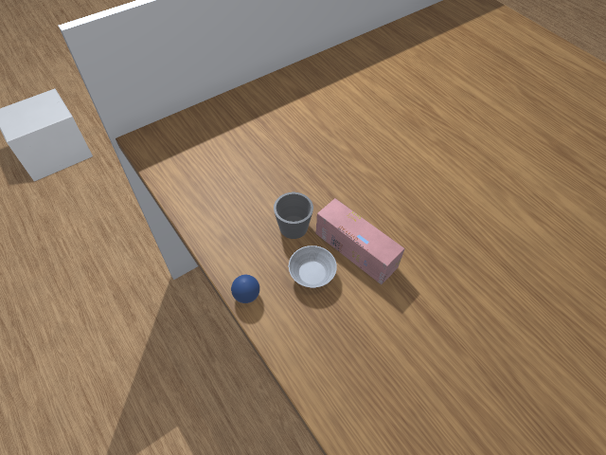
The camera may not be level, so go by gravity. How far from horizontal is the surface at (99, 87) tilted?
90 degrees
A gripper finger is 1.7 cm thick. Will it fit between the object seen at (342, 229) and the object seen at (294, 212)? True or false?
false
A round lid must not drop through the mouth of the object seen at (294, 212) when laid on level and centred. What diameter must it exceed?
6.5 cm
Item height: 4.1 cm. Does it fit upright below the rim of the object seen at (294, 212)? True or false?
true
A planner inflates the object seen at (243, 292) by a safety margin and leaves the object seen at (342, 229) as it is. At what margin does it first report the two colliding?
15.9 cm
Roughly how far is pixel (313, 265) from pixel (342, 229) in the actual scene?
8.8 cm
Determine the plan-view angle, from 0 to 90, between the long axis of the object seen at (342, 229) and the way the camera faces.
48 degrees
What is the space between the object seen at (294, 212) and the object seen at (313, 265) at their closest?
3.6 cm
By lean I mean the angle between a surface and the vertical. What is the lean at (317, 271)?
90 degrees
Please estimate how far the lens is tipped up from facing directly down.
35 degrees
